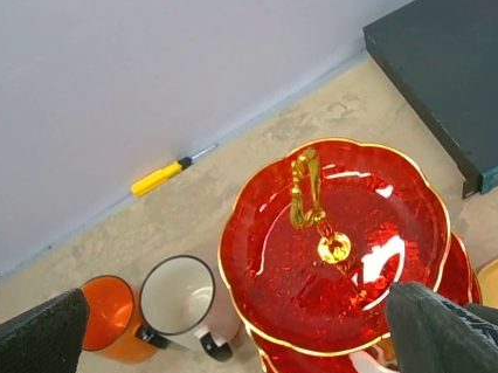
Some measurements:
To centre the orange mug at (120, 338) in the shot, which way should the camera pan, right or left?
left
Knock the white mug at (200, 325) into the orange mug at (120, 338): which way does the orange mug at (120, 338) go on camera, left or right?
left
